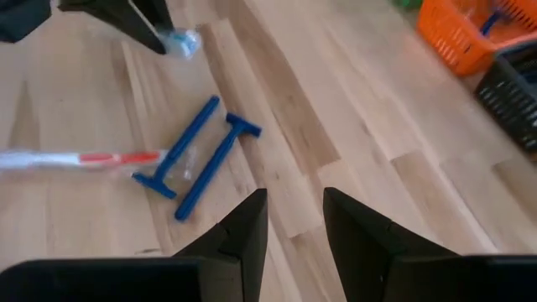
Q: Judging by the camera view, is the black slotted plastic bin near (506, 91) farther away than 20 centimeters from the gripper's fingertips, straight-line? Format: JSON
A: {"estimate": true}
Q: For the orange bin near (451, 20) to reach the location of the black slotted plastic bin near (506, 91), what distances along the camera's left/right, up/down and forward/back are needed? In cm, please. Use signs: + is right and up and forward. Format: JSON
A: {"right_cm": 3.8, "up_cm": -8.3, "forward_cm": -2.4}
